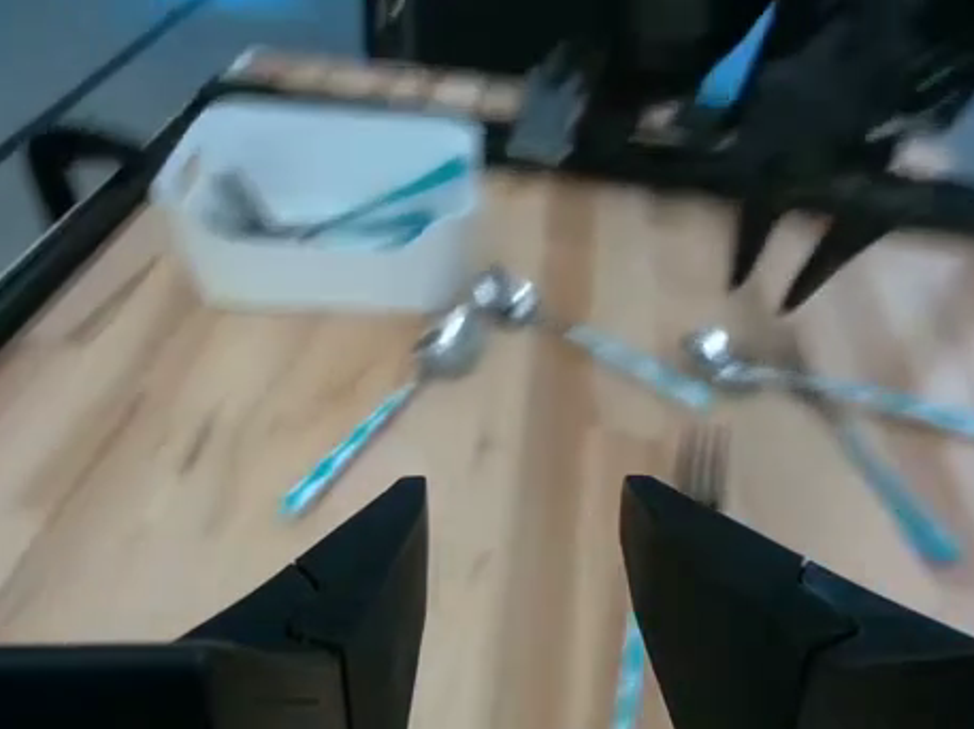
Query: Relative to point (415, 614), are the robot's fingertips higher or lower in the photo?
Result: higher
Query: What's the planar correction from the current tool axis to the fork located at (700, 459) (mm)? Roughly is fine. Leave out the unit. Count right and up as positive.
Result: (+124, -117)
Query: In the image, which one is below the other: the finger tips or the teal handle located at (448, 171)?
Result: the finger tips
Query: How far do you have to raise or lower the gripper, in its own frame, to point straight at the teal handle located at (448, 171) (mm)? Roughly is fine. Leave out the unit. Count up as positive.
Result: +33
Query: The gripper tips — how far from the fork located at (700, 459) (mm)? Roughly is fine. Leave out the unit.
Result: 311
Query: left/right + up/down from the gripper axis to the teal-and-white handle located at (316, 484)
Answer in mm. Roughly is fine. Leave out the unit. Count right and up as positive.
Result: (-86, -112)
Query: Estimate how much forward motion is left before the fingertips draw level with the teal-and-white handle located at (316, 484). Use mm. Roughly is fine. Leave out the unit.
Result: 220
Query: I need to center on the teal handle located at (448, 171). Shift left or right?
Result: left
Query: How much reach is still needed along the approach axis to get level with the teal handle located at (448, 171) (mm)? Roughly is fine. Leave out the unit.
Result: 419
